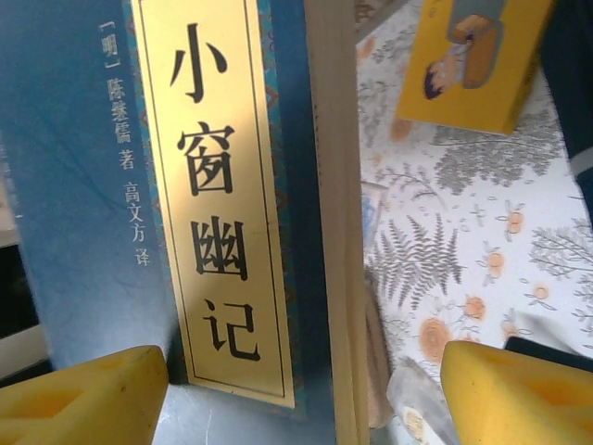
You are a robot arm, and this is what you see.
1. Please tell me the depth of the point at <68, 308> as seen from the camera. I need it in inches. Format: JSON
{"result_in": 4.5}
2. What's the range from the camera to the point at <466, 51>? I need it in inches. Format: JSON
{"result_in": 12.6}
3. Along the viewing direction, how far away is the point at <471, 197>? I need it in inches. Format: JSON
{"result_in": 12.5}
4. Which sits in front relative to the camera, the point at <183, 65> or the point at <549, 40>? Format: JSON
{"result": "point at <183, 65>"}
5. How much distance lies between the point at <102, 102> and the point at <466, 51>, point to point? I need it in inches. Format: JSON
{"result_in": 13.0}
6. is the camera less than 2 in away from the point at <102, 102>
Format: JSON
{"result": false}
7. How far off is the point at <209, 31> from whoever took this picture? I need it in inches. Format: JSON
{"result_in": 2.8}
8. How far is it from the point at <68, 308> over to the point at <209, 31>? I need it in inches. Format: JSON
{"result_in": 3.8}
